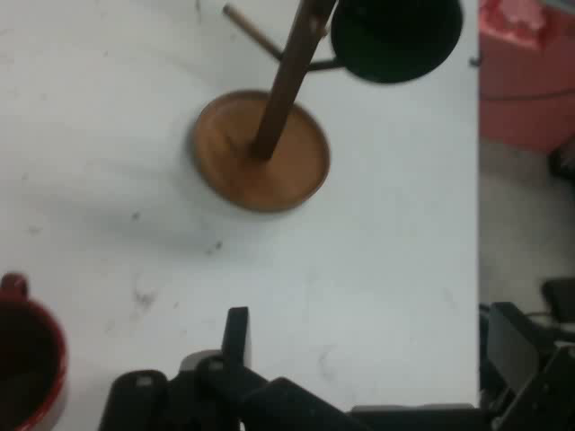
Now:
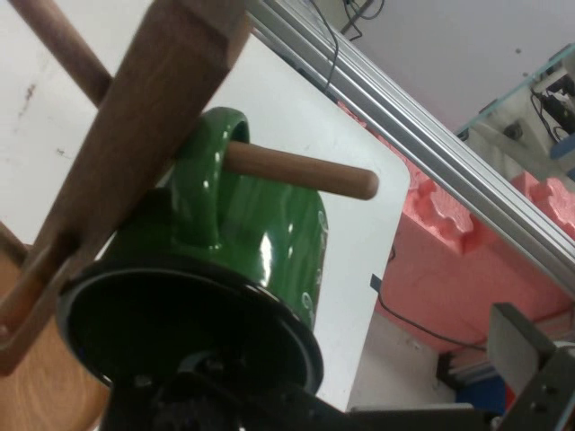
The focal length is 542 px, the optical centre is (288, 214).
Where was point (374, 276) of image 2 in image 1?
[470, 60]
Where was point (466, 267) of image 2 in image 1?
[550, 60]
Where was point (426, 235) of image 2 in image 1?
[504, 45]
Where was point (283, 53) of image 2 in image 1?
out of view
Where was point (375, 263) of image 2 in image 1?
[468, 51]
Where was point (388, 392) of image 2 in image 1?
[511, 197]
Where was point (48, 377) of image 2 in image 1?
[289, 159]
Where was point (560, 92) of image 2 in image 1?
out of view
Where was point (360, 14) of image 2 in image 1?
out of view
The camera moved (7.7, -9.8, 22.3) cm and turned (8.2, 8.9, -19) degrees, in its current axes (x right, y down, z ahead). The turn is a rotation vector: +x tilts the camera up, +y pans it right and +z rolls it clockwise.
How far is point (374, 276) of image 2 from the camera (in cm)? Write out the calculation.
Match in image 1: (470, 60)
Lens distortion: small
Corrected for the turn = (470, 60) rotated by (-8.2, -8.9, 19) degrees = (403, 194)
Shift in y = 194 − 276 = -82 px
Pixels from centre = 194 − 214 = -20 px
Depth = (focal length × move down − pixels from centre × move ahead) / shift = (542 × (-9.8) − (-20) × 22.3) / (-82) = (-5311.6 − (-446)) / (-82) = -4865.6 / (-82) = 59.3 cm
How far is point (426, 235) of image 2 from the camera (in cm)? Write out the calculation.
Match in image 1: (504, 45)
Lens distortion: small
Corrected for the turn = (504, 45) rotated by (-8.2, -8.9, 19) degrees = (436, 192)
Shift in y = 192 − 235 = -43 px
Pixels from centre = 192 − 214 = -22 px
Depth = (focal length × move down − pixels from centre × move ahead) / shift = (542 × (-9.8) − (-22) × 22.3) / (-43) = (-5311.6 − (-490.6)) / (-43) = -4821 / (-43) = 112.1 cm
